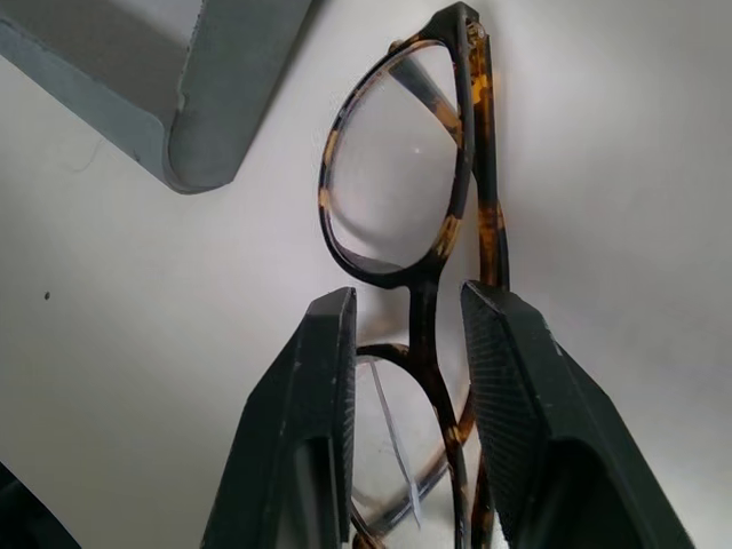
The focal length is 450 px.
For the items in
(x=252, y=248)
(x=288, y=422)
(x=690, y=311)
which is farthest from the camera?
(x=252, y=248)

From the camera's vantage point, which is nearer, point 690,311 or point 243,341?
point 690,311

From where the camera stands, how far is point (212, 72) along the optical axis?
0.10m

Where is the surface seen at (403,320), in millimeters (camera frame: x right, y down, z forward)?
(10, 12, 114)

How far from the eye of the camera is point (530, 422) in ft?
0.20

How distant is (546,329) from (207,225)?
0.10 meters

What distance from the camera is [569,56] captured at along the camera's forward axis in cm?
10.0

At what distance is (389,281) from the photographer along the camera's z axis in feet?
0.34

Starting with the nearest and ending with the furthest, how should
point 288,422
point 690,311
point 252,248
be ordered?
point 288,422 → point 690,311 → point 252,248

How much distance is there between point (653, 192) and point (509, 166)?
3.0 cm

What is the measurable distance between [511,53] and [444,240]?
4.7cm

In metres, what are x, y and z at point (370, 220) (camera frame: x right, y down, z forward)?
(0.002, -0.014, 0.116)

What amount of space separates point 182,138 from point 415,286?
0.06 meters

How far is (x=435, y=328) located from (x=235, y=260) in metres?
0.06

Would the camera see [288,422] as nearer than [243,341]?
Yes

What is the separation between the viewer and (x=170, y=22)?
13.4cm

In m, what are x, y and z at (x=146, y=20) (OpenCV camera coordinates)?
(-0.066, -0.078, 0.137)

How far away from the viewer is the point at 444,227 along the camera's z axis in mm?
97

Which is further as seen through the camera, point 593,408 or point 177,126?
point 177,126

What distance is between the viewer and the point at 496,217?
0.10 m

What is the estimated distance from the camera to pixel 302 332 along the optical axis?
76 mm

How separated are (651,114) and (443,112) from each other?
4.4cm

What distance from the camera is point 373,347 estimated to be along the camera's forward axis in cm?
11.2
